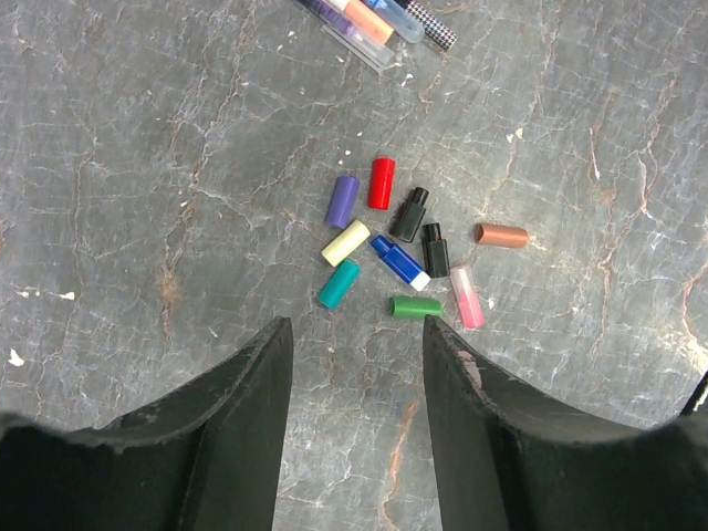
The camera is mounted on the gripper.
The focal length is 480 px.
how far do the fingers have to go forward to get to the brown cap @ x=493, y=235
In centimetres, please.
Roughly 12.3 centimetres.

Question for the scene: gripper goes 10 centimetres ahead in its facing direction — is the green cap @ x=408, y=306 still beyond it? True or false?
False.

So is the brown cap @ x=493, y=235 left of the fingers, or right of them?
Right.

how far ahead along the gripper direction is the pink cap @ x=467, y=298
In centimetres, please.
Roughly 9.2 centimetres.

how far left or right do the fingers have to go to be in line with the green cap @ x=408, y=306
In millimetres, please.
31 millimetres right.

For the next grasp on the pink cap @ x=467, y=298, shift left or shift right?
Right.

